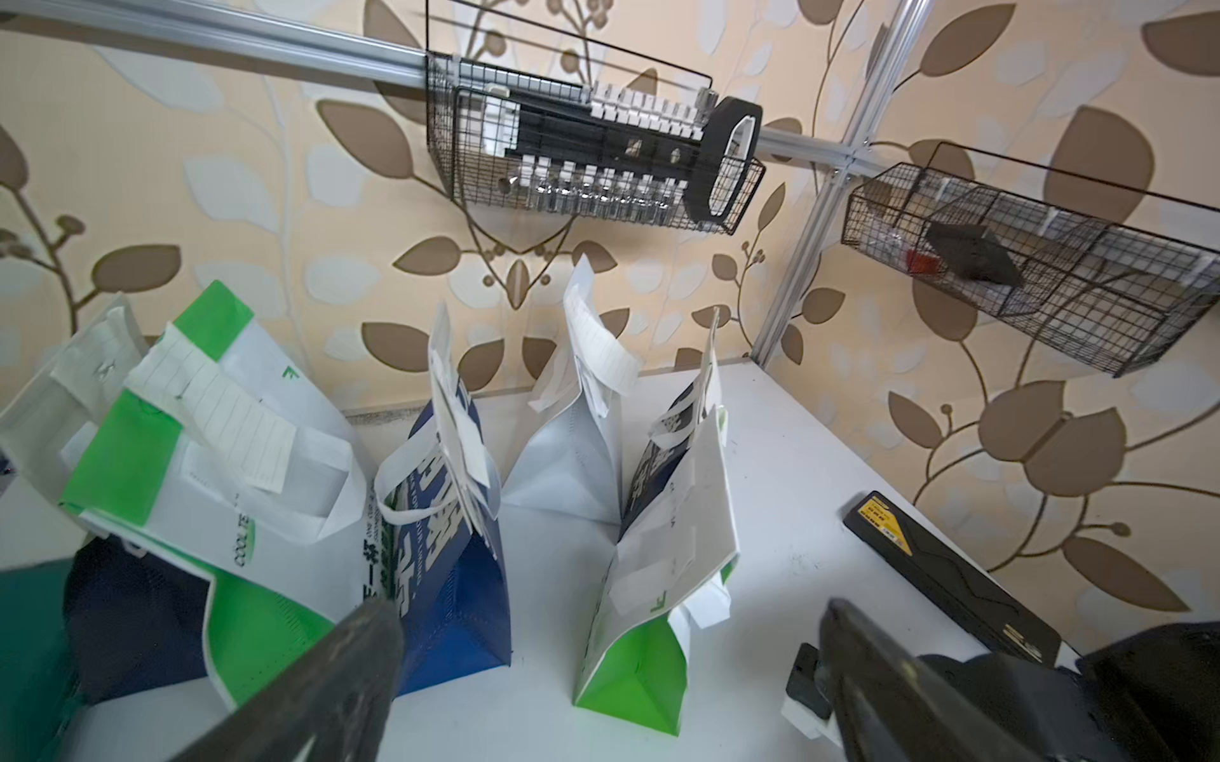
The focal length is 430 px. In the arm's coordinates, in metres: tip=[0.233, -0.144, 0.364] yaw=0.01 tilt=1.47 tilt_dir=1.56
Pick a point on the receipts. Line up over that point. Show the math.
Receipts: pixel (217, 416)
Spot straight below the gripper: below the picture
Gap right in the picture ≈ -0.233 m
Gap up in the picture ≈ 0.168 m
Picture right, in the arm's axes = (cos(yaw), sin(yaw)) = (cos(0.01), sin(0.01)) = (1.000, 0.010)
Picture up, in the arm's axes = (-sin(yaw), cos(yaw)) = (-0.010, 1.000)
Move = gap right × picture right + gap up × picture up = -0.233 × (1.000, 0.010) + 0.168 × (-0.010, 1.000) = (-0.235, 0.166) m
Target = tip + move = (0.233, -0.144) + (-0.235, 0.166) = (-0.002, 0.022) m
Distance to move = √((-0.235)² + 0.166²) = 0.288 m
Lined up before the move (within 0.02 m)? 0.288 ≥ 0.02, so no
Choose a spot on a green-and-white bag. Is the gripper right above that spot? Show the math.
Green-and-white bag: pixel (263, 528)
Spot straight below the gripper: below the picture
Gap right in the picture ≈ -0.194 m
Gap up in the picture ≈ 0.133 m
Picture right, in the arm's axes = (cos(yaw), sin(yaw)) = (cos(0.01), sin(0.01)) = (1.000, 0.010)
Picture up, in the arm's axes = (-sin(yaw), cos(yaw)) = (-0.010, 1.000)
Move = gap right × picture right + gap up × picture up = -0.194 × (1.000, 0.010) + 0.133 × (-0.010, 1.000) = (-0.195, 0.131) m
Target = tip + move = (0.233, -0.144) + (-0.195, 0.131) = (0.038, -0.013) m
Distance to move = √((-0.195)² + 0.131²) = 0.235 m
Lined up (within 0.02 m)? 0.235 ≥ 0.02, so no
